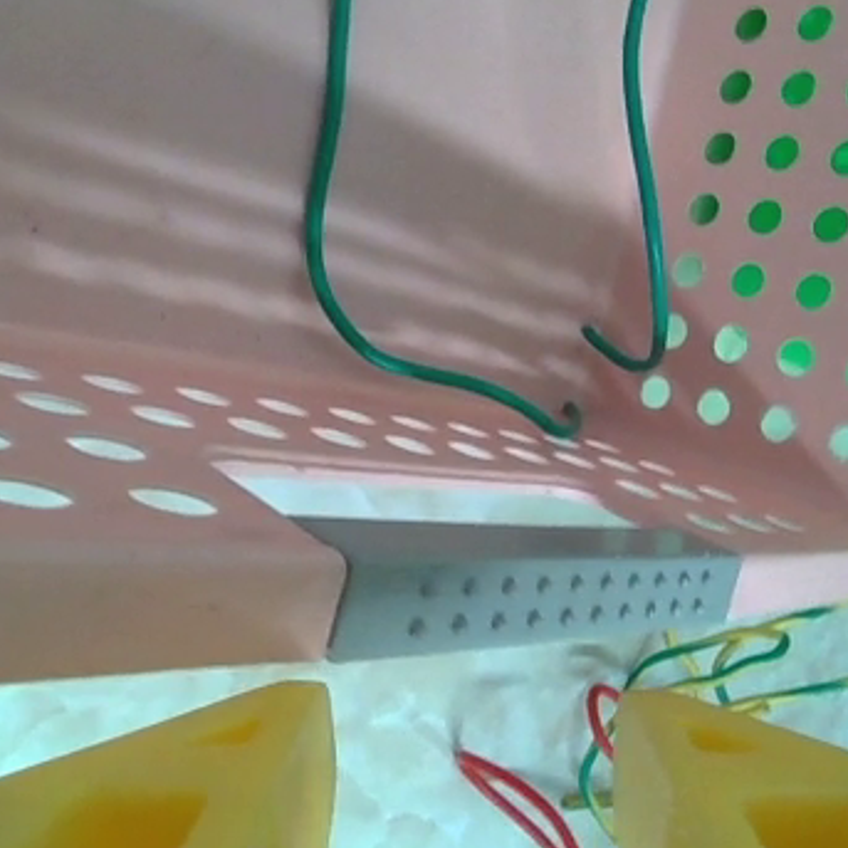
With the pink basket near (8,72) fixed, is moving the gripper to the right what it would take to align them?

No.

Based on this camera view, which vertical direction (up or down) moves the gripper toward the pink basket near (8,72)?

Up.

